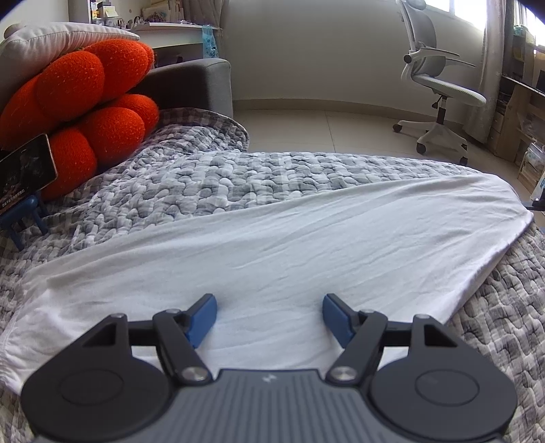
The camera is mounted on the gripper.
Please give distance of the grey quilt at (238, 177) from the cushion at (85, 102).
29.6 centimetres
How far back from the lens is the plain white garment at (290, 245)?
19.3 centimetres
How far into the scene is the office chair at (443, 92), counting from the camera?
98.9 centimetres
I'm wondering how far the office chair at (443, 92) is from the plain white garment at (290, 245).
149.8 centimetres
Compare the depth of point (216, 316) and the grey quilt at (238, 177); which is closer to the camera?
point (216, 316)
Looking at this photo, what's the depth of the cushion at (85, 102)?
28.1 centimetres
